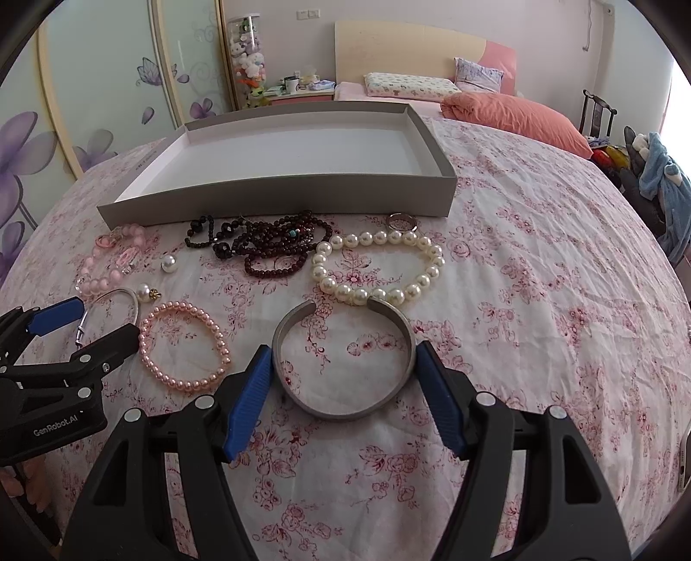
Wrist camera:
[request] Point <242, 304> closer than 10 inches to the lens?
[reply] Yep.
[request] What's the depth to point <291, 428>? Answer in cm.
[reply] 10.2 centimeters.
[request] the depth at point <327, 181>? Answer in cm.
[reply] 16.3 centimeters.
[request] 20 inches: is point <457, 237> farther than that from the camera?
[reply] Nope.
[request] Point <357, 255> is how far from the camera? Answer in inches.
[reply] 6.4 inches.
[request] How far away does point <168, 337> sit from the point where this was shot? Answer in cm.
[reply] 12.8 centimeters.
